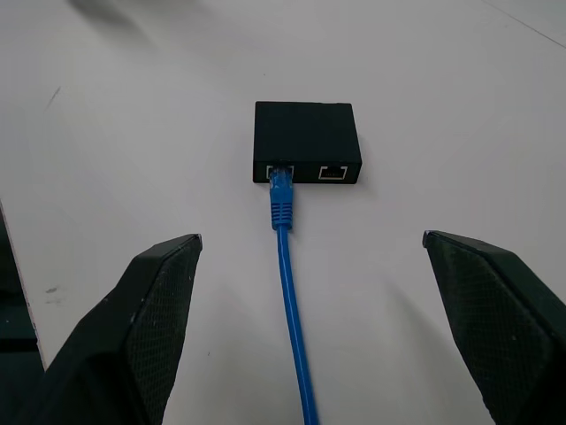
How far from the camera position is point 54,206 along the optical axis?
0.566ft

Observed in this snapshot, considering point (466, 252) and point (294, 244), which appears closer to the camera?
point (466, 252)

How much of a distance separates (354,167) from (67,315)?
145 mm

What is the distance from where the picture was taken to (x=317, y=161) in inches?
6.65

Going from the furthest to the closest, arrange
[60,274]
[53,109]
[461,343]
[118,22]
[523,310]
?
1. [118,22]
2. [53,109]
3. [60,274]
4. [461,343]
5. [523,310]

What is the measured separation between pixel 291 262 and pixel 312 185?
0.154 ft

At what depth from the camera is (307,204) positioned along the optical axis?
0.580 feet

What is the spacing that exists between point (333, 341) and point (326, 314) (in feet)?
0.04

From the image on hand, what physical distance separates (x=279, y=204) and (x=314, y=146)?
0.04 m

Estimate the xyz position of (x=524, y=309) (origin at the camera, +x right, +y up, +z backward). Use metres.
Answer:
(0.044, -0.017, -0.062)

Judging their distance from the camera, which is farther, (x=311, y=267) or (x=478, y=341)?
(x=311, y=267)

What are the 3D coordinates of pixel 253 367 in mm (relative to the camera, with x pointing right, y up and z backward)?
(-9, -57, -128)

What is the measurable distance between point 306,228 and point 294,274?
1.01 inches

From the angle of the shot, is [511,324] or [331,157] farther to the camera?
[331,157]

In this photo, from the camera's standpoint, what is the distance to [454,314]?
0.09 meters

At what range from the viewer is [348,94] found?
0.743ft

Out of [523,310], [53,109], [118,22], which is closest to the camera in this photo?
[523,310]

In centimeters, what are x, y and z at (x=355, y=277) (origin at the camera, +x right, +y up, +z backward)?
(3.4, -2.9, -15.3)

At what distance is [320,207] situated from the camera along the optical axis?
17.6 centimetres

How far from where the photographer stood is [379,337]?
13.6 centimetres

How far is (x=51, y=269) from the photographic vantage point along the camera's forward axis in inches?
6.13

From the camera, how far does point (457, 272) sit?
0.09m

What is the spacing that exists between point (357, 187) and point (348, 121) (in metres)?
0.04
